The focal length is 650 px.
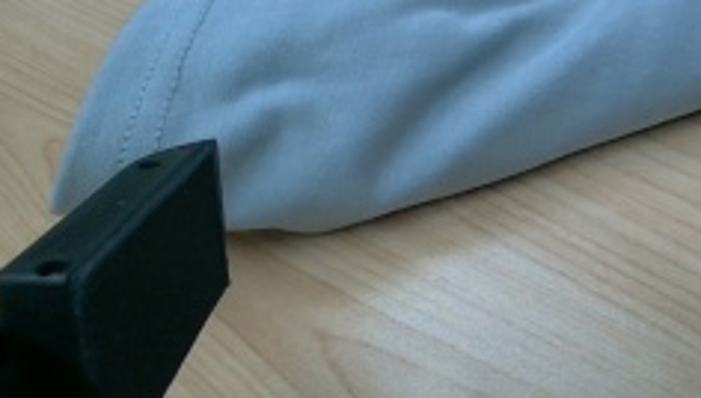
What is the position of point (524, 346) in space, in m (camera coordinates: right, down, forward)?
(0.038, 0.032, 0.139)

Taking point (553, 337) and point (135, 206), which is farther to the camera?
point (553, 337)

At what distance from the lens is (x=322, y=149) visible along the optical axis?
0.500 ft

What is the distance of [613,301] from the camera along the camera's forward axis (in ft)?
0.463

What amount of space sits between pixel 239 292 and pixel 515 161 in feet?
0.252

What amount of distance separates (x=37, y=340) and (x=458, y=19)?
12.2 cm

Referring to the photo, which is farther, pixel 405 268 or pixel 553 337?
pixel 405 268

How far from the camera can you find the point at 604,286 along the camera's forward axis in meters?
0.144

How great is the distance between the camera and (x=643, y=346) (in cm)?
13.3

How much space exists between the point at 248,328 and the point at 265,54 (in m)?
0.064

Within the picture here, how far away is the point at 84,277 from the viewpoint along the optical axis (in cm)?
6.9

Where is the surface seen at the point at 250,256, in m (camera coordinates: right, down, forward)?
(-0.025, 0.015, 0.172)

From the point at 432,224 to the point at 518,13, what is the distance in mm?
60

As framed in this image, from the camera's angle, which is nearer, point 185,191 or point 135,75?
point 185,191

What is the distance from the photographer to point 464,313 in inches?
5.81

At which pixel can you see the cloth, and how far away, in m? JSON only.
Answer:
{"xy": [503, 16], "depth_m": 0.162}

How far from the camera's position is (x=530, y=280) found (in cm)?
15.0

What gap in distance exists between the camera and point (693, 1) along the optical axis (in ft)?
0.531
